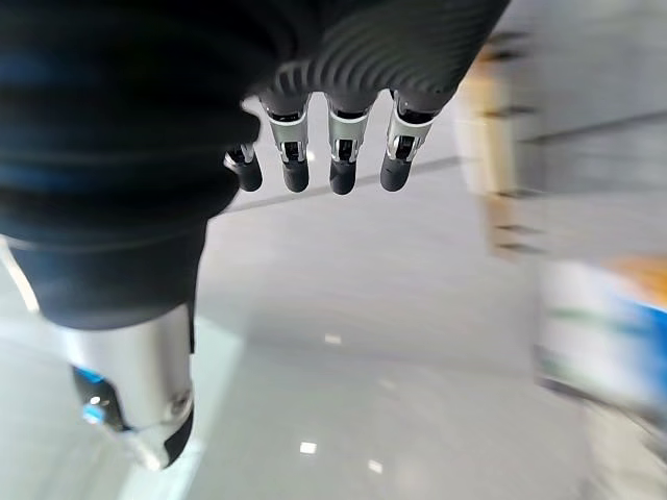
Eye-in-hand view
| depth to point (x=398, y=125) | 137 mm |
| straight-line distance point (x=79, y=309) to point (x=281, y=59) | 59 mm |
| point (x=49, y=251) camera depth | 52 mm |
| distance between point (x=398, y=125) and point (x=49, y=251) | 127 mm |
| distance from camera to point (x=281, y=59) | 61 mm |
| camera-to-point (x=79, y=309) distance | 60 mm |
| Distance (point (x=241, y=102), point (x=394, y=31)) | 34 mm |
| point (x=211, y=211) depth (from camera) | 65 mm |
